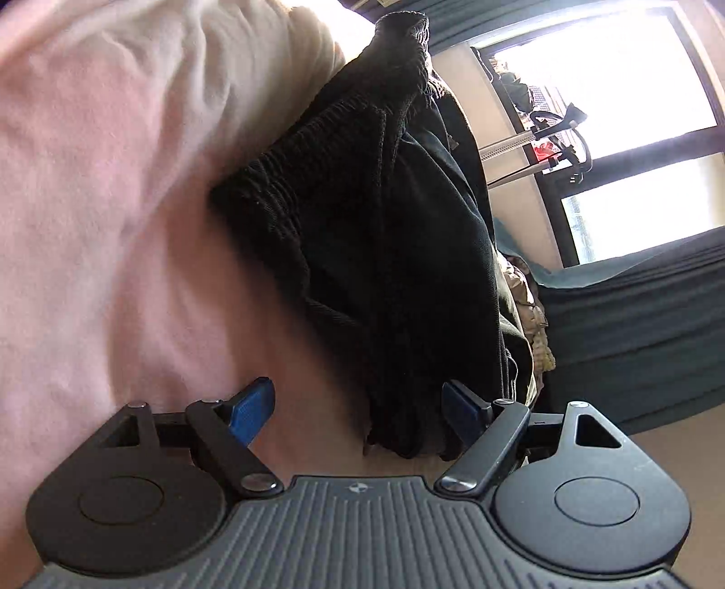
Operator: Give the range difference of the spot at x=627, y=333 relative to the spot at x=266, y=45.
Robot: 1.23 metres
Operator: How much distance separates the camera from the spot at x=465, y=103?
Robot: 1.38 metres
Operator: I'd like the distance from the camera to the spot at x=616, y=106.
Robot: 1.17 metres
Operator: Depth check: is the spot at x=596, y=197 in front of the spot at x=463, y=26 from the camera's point of view? Yes or no?
Robot: No
Operator: Give the 3D distance separating the spot at x=463, y=26 and the spot at x=627, y=333.
Robot: 1.74 metres
Operator: What depth would a depth sensor at the camera report for the spot at x=498, y=73?
Robot: 1.40 metres
